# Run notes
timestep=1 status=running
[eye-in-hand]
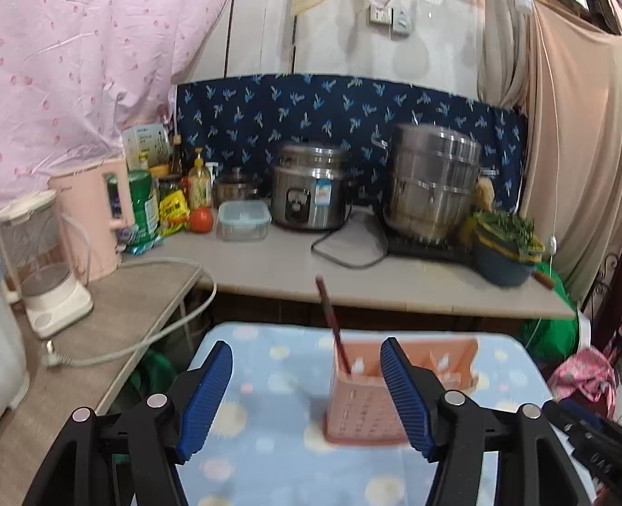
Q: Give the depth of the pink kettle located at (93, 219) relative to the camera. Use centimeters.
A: I'd estimate 45.2 cm.
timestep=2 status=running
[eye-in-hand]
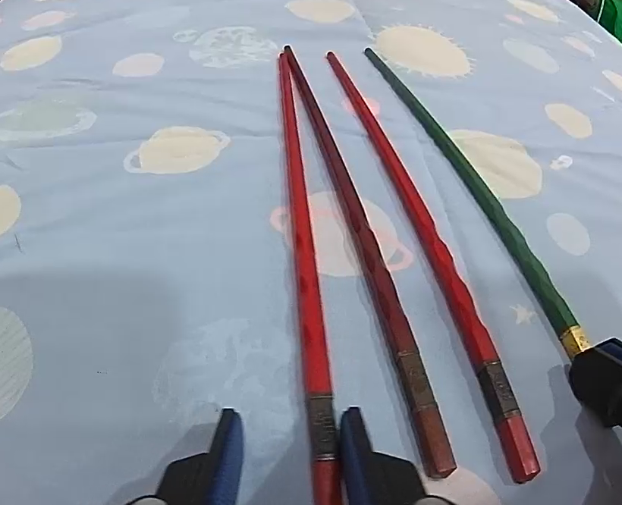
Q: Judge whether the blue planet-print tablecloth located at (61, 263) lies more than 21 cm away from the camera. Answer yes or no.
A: no
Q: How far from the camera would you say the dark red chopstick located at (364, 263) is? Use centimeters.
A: 16.6 cm, roughly.
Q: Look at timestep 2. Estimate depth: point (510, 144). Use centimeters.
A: It's about 22.7 cm away.
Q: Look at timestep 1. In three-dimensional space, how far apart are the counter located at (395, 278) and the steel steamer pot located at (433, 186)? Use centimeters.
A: ~26.2 cm
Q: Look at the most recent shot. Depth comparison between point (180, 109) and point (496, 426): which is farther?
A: That would be point (180, 109).
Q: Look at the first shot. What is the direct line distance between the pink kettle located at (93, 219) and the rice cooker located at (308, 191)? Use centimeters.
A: roughly 56.3 cm
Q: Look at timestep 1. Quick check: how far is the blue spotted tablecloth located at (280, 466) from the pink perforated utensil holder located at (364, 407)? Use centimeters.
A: About 13.7 cm, straight-line.
